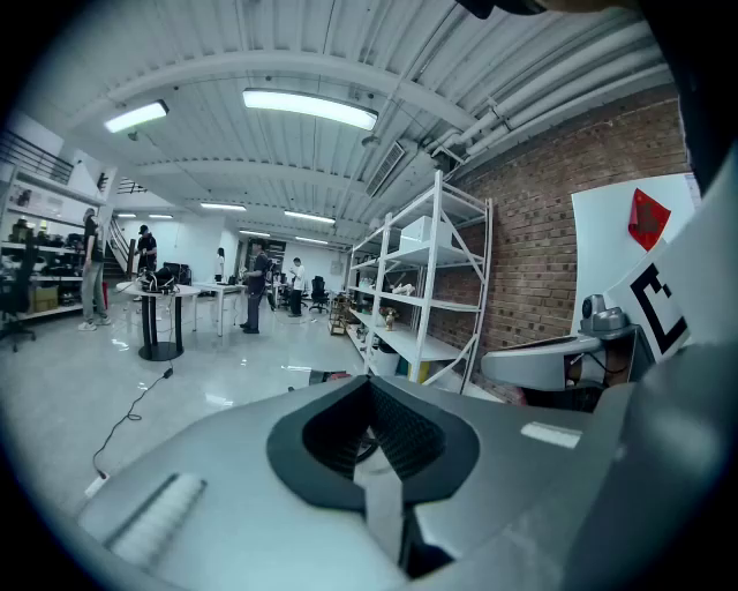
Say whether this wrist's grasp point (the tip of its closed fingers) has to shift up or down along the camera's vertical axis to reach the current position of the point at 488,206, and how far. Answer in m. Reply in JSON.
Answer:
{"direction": "up", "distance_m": 0.822}

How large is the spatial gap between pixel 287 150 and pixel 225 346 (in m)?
2.94

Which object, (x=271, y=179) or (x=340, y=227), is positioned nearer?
(x=271, y=179)

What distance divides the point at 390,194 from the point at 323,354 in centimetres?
268.8

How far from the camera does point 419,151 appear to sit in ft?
5.29

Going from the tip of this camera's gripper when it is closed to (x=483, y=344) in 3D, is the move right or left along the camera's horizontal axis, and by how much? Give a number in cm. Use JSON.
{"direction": "right", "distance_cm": 98.6}

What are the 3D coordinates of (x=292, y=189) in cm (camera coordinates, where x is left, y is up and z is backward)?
(164.0, 223.9, -328.3)

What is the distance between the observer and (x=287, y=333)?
9.970 feet

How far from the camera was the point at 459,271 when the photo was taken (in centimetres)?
169.8

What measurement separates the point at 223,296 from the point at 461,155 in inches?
146.51

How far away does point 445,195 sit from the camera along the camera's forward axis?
3.840 feet

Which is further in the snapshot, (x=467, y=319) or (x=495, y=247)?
(x=467, y=319)

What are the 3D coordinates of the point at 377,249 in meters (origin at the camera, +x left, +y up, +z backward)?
(-0.194, 0.884, -3.490)

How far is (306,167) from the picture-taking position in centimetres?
249.1

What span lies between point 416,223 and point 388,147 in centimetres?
142.6

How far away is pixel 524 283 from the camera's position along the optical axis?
41.22 inches

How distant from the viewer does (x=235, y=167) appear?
7.055 ft

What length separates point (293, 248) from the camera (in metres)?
4.99

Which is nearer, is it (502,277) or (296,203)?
(502,277)

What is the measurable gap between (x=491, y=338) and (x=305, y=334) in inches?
116.12

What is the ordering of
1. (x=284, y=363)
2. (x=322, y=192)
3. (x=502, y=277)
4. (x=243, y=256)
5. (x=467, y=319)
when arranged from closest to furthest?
(x=502, y=277), (x=467, y=319), (x=284, y=363), (x=322, y=192), (x=243, y=256)

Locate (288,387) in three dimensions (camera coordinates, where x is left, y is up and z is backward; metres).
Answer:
(0.753, -0.896, -1.457)

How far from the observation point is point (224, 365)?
1.49 m

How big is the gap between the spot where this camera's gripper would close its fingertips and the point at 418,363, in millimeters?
1127

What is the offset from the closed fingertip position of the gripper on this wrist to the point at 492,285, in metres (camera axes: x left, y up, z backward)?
(-1.059, 0.117, -1.195)

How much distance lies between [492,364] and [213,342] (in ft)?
9.60

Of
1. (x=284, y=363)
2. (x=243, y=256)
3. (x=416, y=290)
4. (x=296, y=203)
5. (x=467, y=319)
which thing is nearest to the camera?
(x=467, y=319)
